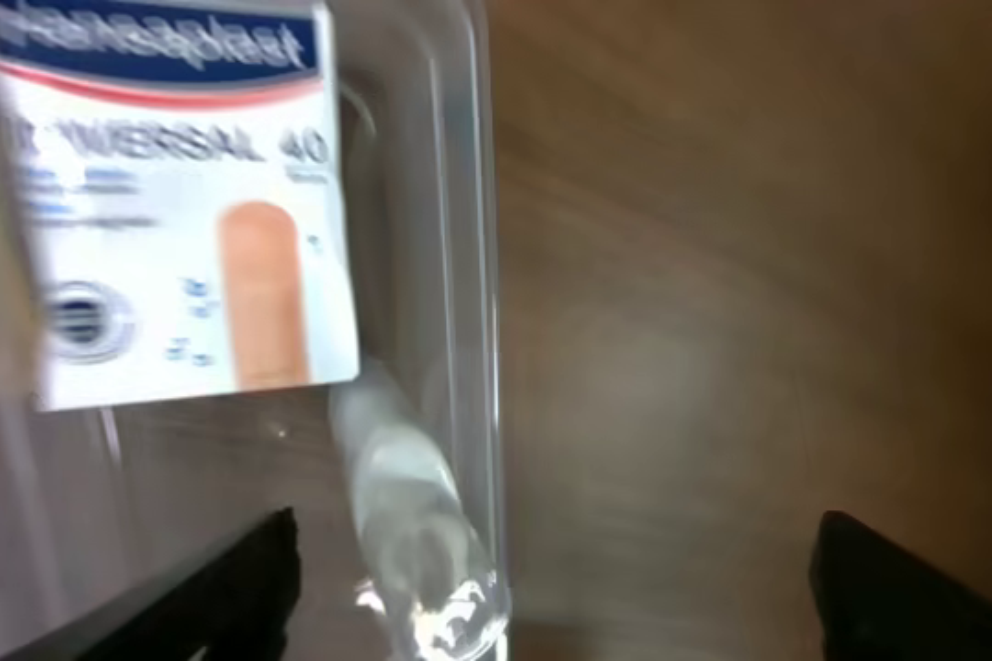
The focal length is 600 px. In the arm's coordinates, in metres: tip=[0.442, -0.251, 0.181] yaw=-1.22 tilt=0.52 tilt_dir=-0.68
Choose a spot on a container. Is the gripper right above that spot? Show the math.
Container: at (111, 487)
Spot straight below the gripper: (366, 332)
Gap right in the picture ≈ -0.100 m
Gap up in the picture ≈ -0.054 m
Picture right, in the arm's axes = (cos(yaw), sin(yaw)) = (cos(-1.22), sin(-1.22)) = (0.344, -0.939)
Picture up, in the arm's axes = (-sin(yaw), cos(yaw)) = (0.939, 0.344)
Move = gap right · picture right + gap up · picture up = -0.100 · (0.344, -0.939) + (-0.054) · (0.939, 0.344) = (-0.085, 0.075) m
New position = tip + move = (0.442, -0.251) + (-0.085, 0.075) = (0.357, -0.176) m
Distance to move = √((-0.085)² + 0.075²) = 0.113 m
Lined up (within 0.02 m)? 0.113 ≥ 0.02, so no
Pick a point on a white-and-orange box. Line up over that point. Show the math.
White-and-orange box: at (168, 100)
Spot straight below the gripper: (366, 332)
Gap right in the picture ≈ -0.057 m
Gap up in the picture ≈ 0.079 m
Picture right, in the arm's axes = (cos(yaw), sin(yaw)) = (cos(-1.22), sin(-1.22)) = (0.344, -0.939)
Picture up, in the arm's axes = (-sin(yaw), cos(yaw)) = (0.939, 0.344)
Move = gap right · picture right + gap up · picture up = -0.057 · (0.344, -0.939) + 0.079 · (0.939, 0.344) = (0.055, 0.081) m
New position = tip + move = (0.442, -0.251) + (0.055, 0.081) = (0.497, -0.170) m
Distance to move = √(0.055² + 0.081²) = 0.098 m
Lined up before the move (within 0.02 m)? 0.098 ≥ 0.02, so no
